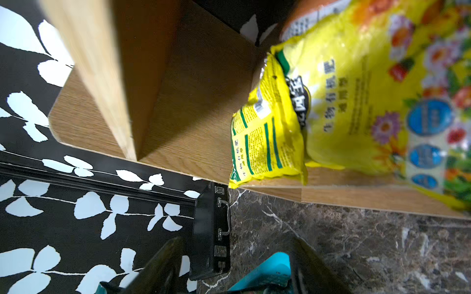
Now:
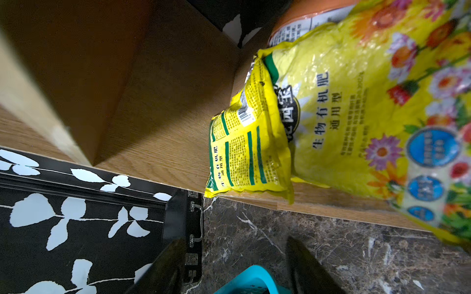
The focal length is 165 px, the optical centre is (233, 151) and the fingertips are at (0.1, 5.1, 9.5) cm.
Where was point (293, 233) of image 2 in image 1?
[319, 225]
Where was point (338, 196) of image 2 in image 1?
[352, 176]
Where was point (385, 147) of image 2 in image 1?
[388, 123]
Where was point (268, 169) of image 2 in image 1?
[283, 155]
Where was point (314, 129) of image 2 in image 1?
[324, 114]
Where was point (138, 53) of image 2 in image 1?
[168, 63]
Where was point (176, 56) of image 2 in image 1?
[199, 61]
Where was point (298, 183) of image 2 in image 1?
[314, 167]
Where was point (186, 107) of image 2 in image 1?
[209, 107]
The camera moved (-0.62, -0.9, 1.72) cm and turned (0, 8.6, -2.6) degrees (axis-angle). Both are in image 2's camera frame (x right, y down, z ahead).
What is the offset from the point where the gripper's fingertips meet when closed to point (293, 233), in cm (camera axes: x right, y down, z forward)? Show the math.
Match in image 1: (319, 225)
Lens distortion: small
With the camera's turn undone = (319, 225) rotated by (0, -8.6, 2.6) degrees = (286, 224)
Parallax in y = 224 - 233 = -9 px, too small to triangulate
Estimated depth ≈ 30.4 cm
Right of the camera ≈ 11.1 cm
Down from the camera ≈ 14.1 cm
From the fingertips = (right, down, depth) - fingertips = (11.1, 14.1, 30.4) - (0.1, 5.1, 9.5) = (11.0, 9.0, 20.9) cm
Would the fingertips close on that exact spot? no
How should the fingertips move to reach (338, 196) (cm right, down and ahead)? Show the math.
Match in image 1: (352, 176)
Lens distortion: small
With the camera's turn undone = (352, 176) rotated by (0, -8.6, 2.6) degrees = (317, 178)
Parallax in x = 317 - 338 = -21 px
Pixels from centre = 317 - 233 = 84 px
Depth = (focal length * move right - pixels from centre * move ahead) / parallax = (165 * (-0.62) - 84 * 1.72) / (-21) = (-102.3 - 144.48) / (-21) = -246.78 / (-21) = 11.8 cm
Right of the camera ≈ 7.6 cm
Down from the camera ≈ 3.0 cm
From the fingertips = (right, down, depth) - fingertips = (7.6, 3.0, 11.8) - (0.1, 5.1, 9.5) = (7.5, -2.1, 2.3) cm
Would the fingertips close on that exact spot? no
